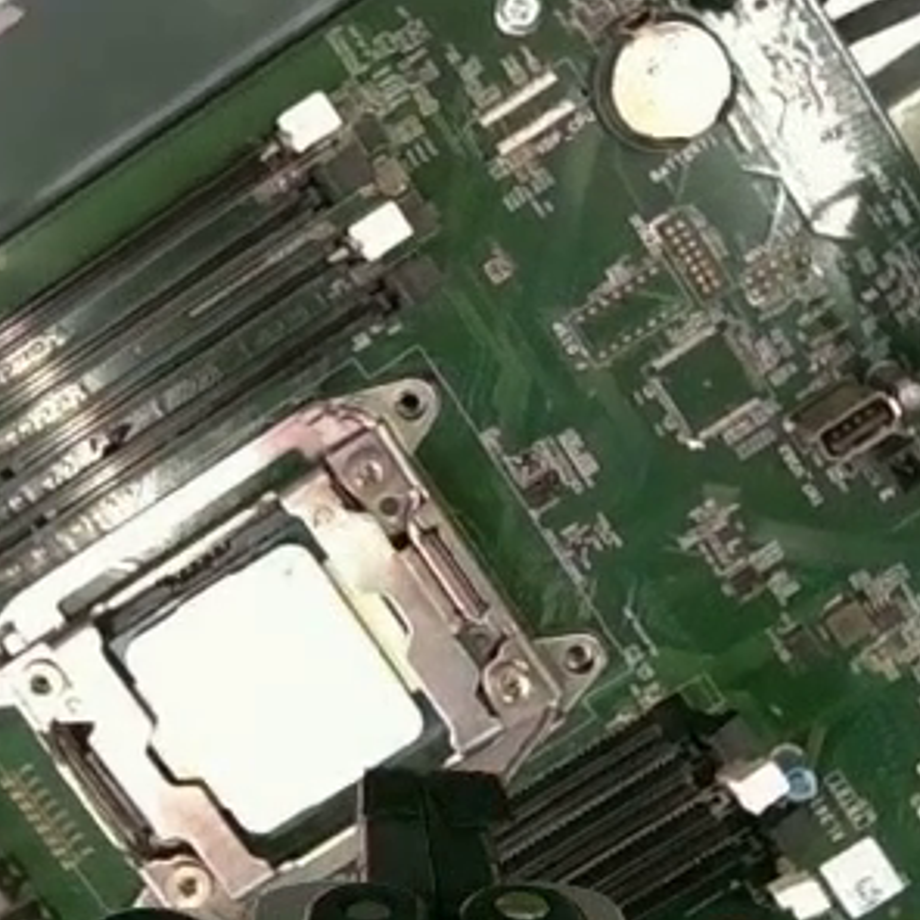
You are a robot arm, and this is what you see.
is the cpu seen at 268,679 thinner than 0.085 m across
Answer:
yes
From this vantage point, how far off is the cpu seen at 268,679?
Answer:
21.8 cm
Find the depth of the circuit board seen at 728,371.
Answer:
21.9 cm
